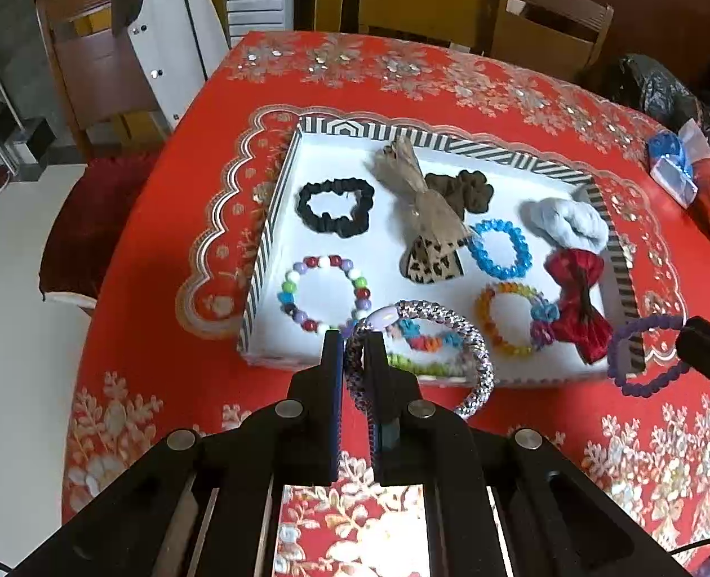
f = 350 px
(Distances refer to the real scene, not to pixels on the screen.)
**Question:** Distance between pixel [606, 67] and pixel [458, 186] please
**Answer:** 906 millimetres

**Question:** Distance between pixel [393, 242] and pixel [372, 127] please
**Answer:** 116 millimetres

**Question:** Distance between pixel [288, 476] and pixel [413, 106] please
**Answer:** 421 millimetres

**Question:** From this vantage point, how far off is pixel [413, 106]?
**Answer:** 384 millimetres

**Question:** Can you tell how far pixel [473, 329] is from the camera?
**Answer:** 140 millimetres

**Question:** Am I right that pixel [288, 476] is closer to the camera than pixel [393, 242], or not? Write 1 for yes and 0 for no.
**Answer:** 1

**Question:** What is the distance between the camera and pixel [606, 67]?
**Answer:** 656 millimetres

